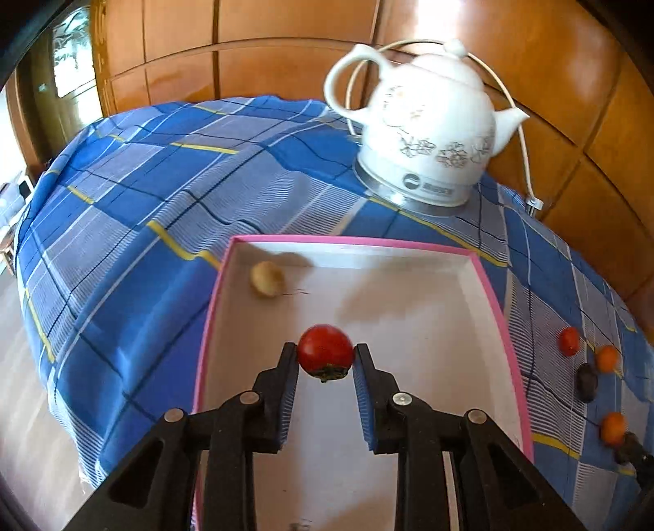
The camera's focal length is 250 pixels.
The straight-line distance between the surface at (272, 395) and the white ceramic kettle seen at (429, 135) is 9.1 in.
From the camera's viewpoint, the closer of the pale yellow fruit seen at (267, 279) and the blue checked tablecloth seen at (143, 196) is the pale yellow fruit.
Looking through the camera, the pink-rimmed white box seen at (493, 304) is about 6.1 in away.
